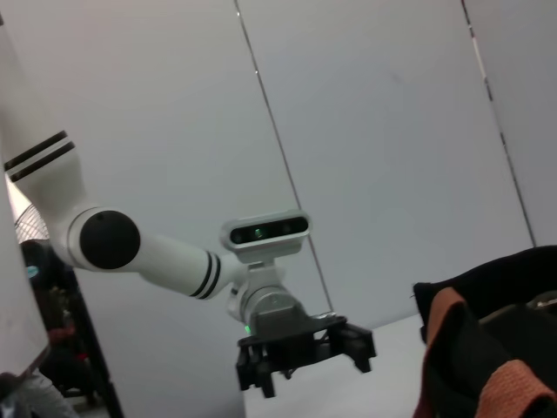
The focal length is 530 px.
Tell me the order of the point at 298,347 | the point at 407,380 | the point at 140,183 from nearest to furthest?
the point at 298,347, the point at 407,380, the point at 140,183

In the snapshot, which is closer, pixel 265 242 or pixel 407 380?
pixel 265 242

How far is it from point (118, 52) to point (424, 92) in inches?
20.87

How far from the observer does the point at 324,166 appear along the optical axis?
928 mm

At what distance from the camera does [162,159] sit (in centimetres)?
89.2

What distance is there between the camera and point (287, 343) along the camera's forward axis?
0.525 metres

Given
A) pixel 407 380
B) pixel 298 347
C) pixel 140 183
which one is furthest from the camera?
pixel 140 183

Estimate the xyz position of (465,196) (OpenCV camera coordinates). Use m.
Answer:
(0.328, -0.026, 0.961)

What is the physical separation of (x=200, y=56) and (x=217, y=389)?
567 millimetres

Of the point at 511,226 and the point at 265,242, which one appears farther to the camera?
the point at 511,226

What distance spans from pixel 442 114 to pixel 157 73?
1.654ft

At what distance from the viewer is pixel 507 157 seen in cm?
96.8

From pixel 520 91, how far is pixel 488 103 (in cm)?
7.3

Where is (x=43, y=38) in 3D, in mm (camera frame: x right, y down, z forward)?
(-390, -279, 864)

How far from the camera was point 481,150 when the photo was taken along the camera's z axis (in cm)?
96.2

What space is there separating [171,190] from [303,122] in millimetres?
257

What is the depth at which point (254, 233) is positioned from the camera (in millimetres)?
554

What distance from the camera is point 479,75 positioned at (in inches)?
37.65

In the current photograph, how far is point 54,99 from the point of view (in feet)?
2.849

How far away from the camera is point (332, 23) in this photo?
0.923 meters

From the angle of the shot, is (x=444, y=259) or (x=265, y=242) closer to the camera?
(x=265, y=242)

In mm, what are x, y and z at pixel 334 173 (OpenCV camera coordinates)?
(89, -65, 931)

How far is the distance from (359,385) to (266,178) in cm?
37.5
